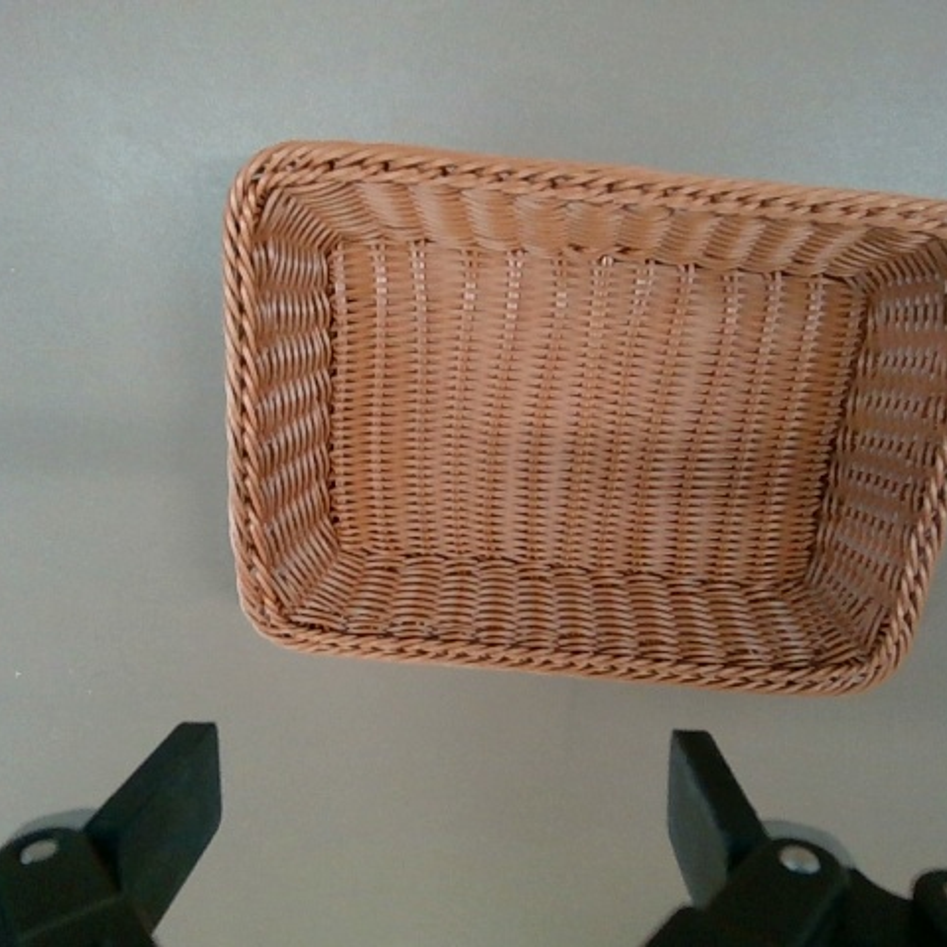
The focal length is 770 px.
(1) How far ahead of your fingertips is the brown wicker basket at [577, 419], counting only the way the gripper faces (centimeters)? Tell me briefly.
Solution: I'd say 25.7 cm.
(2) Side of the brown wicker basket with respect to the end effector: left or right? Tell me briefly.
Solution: Right, judging by the image.
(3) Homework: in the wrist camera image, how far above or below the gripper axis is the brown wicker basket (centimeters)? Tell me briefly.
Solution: Around 7.4 cm up, I think.
